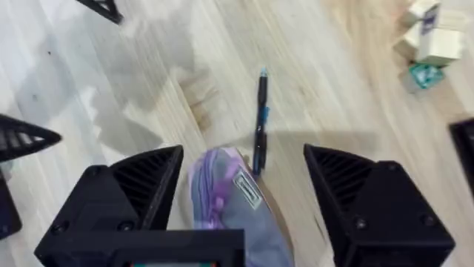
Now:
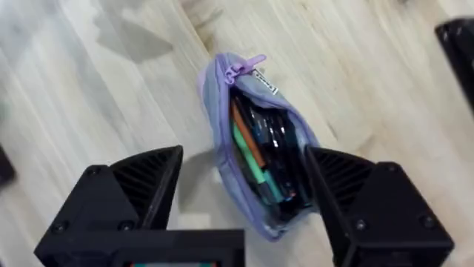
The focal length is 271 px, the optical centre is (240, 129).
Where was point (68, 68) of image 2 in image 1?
[73, 134]
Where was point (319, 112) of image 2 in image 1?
[306, 204]
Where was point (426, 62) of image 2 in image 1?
[433, 163]
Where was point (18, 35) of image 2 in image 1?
[35, 100]
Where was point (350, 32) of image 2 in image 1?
[350, 123]
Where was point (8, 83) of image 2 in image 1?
hidden
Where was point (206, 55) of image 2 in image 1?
[198, 134]
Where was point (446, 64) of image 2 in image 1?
[457, 168]
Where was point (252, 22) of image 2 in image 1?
[247, 105]
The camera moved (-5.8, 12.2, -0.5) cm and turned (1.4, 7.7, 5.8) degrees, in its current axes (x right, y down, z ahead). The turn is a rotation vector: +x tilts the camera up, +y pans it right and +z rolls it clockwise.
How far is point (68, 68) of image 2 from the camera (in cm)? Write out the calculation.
Same point in image 1: (73, 134)
Lens distortion: small
Corrected for the turn = (73, 134) rotated by (-1.4, -7.7, -5.8) degrees = (19, 162)
Parallax in y = 162 − 68 = 94 px
Pixels from centre = 162 − 129 = 33 px
Depth = (focal length × move down − pixels from centre × move ahead) ÷ parallax = (271 × 12.2 − 33 × (-0.5)) ÷ 94 = (3306.2 − (-16.5)) ÷ 94 = 3322.7 ÷ 94 = 35.3 cm
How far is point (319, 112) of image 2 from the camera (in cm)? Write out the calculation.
Same point in image 1: (306, 204)
Lens distortion: small
Corrected for the turn = (306, 204) rotated by (-1.4, -7.7, -5.8) degrees = (276, 204)
Parallax in y = 204 − 112 = 92 px
Pixels from centre = 204 − 129 = 75 px
Depth = (focal length × move down − pixels from centre × move ahead) ÷ parallax = (271 × 12.2 − 75 × (-0.5)) ÷ 92 = (3306.2 − (-37.5)) ÷ 92 = 3343.7 ÷ 92 = 36.3 cm
